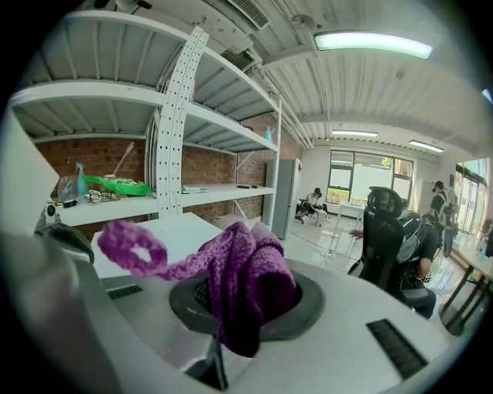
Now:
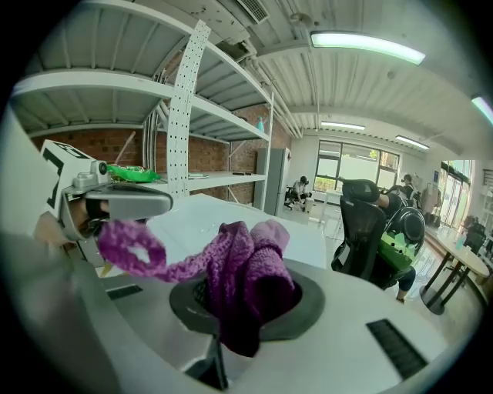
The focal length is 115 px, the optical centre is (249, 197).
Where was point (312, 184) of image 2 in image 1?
[324, 196]
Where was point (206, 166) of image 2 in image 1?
[212, 178]
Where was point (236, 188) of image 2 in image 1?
[244, 201]
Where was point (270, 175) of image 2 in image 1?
[279, 188]
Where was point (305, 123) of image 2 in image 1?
[315, 133]
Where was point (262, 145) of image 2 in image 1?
[271, 156]
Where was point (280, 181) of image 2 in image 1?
[290, 194]
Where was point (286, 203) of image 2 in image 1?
[297, 216]
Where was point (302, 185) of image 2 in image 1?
[315, 197]
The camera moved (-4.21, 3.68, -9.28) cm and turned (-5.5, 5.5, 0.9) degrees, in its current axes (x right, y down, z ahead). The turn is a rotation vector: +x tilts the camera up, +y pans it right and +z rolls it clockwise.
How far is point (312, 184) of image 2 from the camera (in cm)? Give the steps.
Match in image 1: (324, 196)
Lens distortion: too large to triangulate
Depth ≈ 440.5 cm
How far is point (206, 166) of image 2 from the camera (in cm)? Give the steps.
Match in image 1: (212, 178)
Lens distortion: small
With the camera's turn undone = (212, 178) rotated by (5.5, -5.5, -0.9) degrees = (198, 166)
Disparity in x = 198 − 206 = -8 px, too small to triangulate
Depth ≈ 136.3 cm
